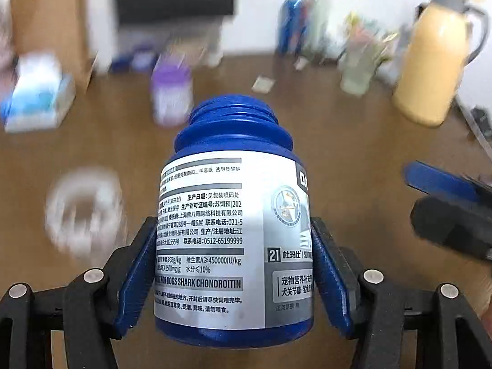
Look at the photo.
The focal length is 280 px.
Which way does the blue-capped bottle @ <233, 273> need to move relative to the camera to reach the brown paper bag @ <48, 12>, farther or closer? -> Farther.
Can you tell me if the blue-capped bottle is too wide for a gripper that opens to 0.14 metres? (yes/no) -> No.
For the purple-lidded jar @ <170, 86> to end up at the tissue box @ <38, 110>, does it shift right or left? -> Left.
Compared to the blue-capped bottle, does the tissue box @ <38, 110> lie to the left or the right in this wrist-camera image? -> Left.
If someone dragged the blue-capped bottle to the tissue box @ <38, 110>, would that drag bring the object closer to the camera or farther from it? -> Farther.
